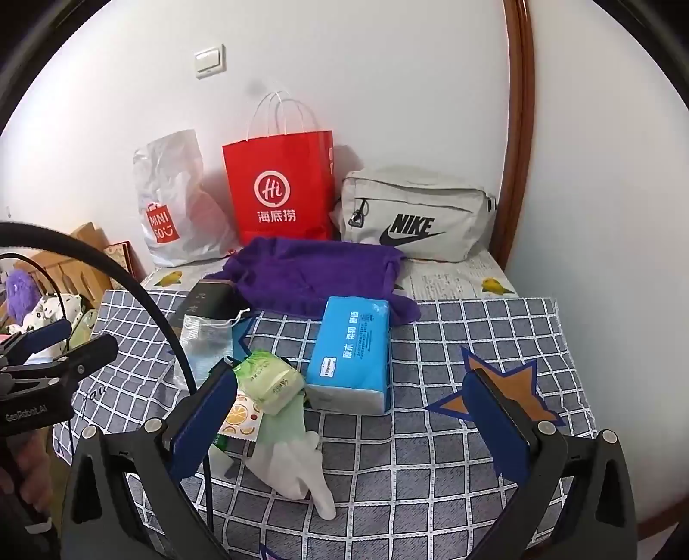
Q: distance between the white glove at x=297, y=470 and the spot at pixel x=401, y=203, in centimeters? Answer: 51.3
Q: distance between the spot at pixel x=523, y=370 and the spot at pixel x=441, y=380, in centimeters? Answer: 13.7
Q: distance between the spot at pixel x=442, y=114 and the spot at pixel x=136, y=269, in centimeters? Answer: 117.2
